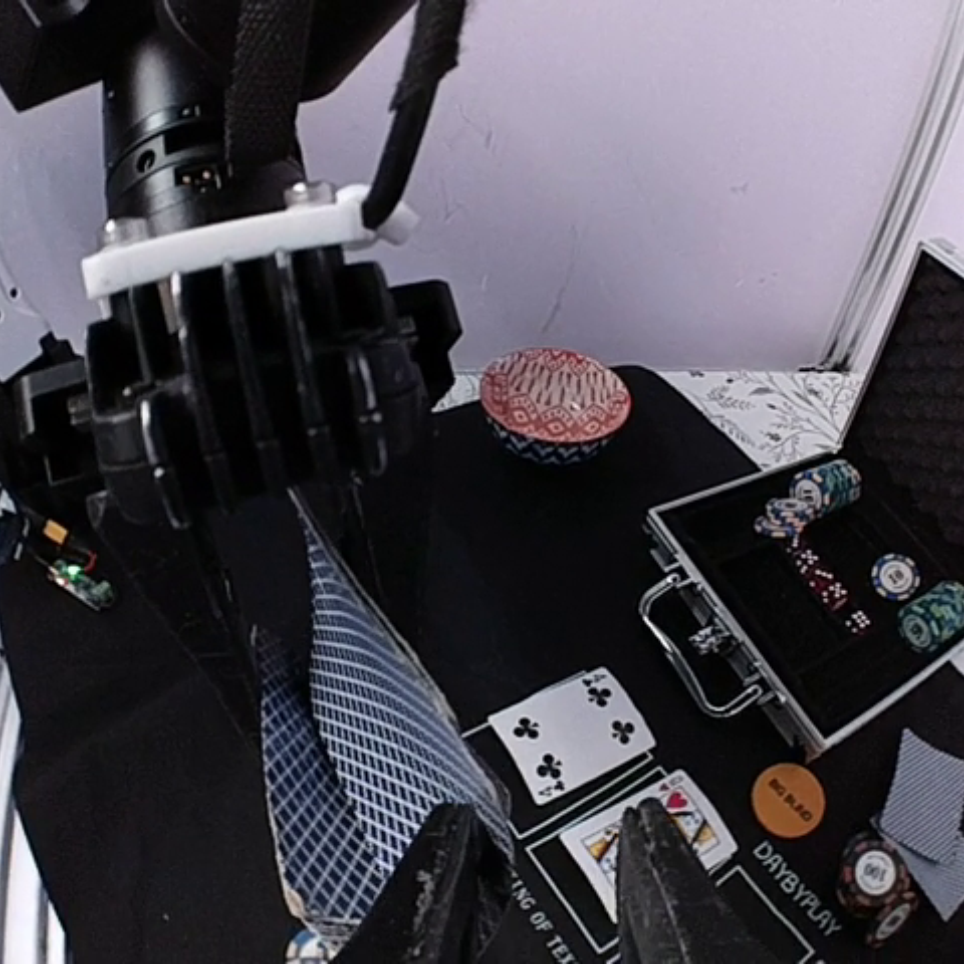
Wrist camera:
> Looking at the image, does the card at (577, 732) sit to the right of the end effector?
Yes
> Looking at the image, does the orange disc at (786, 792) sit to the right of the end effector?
Yes
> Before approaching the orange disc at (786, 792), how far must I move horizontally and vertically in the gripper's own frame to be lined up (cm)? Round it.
Right: 15 centimeters, down: 24 centimeters
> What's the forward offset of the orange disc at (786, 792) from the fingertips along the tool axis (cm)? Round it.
~19 centimeters
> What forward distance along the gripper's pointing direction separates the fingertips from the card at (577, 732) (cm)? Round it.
~22 centimeters
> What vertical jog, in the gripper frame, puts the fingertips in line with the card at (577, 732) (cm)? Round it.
Down: 21 centimeters
